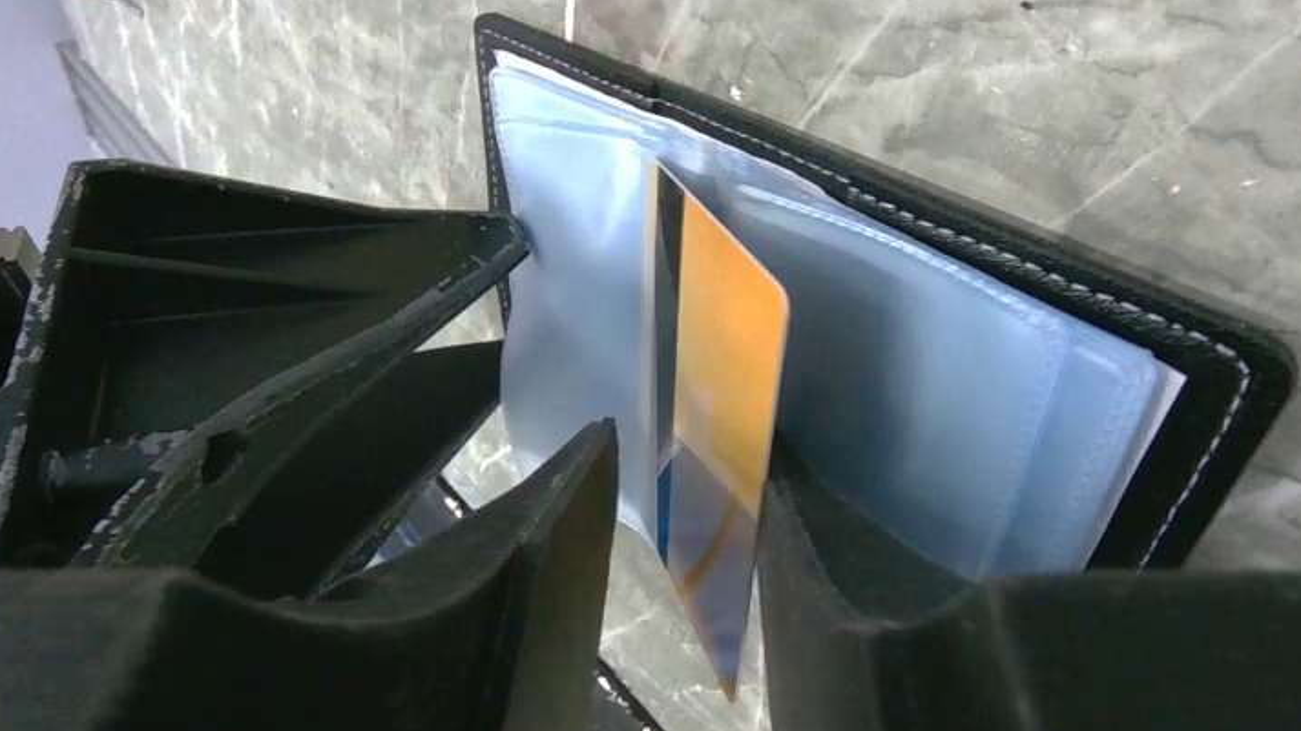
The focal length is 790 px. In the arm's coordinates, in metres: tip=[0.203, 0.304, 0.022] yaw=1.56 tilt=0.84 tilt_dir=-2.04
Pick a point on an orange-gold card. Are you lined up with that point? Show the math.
Orange-gold card: at (734, 305)
Spot straight below the gripper: (682, 438)
Offset right in the image: about 0.017 m
Offset up in the image: about 0.036 m
Image right, in the arm's axes = (cos(yaw), sin(yaw)) = (cos(1.56), sin(1.56)) = (0.011, 1.000)
Image up, in the arm's axes = (-sin(yaw), cos(yaw)) = (-1.000, 0.011)
Move = offset right * image right + offset up * image up = 0.017 * (0.011, 1.000) + 0.036 * (-1.000, 0.011) = (-0.036, 0.017) m
Goal = tip + move = (0.203, 0.304) + (-0.036, 0.017) = (0.167, 0.321) m
Length of the move = sqrt((-0.036)^2 + 0.017^2) = 0.040 m
Lined up (within 0.02 m)? 0.040 >= 0.02, so no
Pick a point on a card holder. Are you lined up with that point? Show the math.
Card holder: at (1163, 378)
Spot straight below the gripper: (682, 438)
Offset right in the image: about 0.072 m
Offset up in the image: about 0.043 m
Image right, in the arm's axes = (cos(yaw), sin(yaw)) = (cos(1.56), sin(1.56)) = (0.011, 1.000)
Image up, in the arm's axes = (-sin(yaw), cos(yaw)) = (-1.000, 0.011)
Move = offset right * image right + offset up * image up = 0.072 * (0.011, 1.000) + 0.043 * (-1.000, 0.011) = (-0.042, 0.072) m
Goal = tip + move = (0.203, 0.304) + (-0.042, 0.072) = (0.161, 0.376) m
Length of the move = sqrt((-0.042)^2 + 0.072^2) = 0.083 m
Lined up (within 0.02 m)? 0.083 >= 0.02, so no
